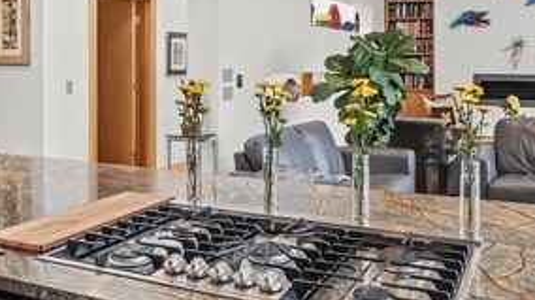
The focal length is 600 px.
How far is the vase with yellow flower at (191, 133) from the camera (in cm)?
189.6
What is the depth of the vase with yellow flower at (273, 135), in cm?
174.8
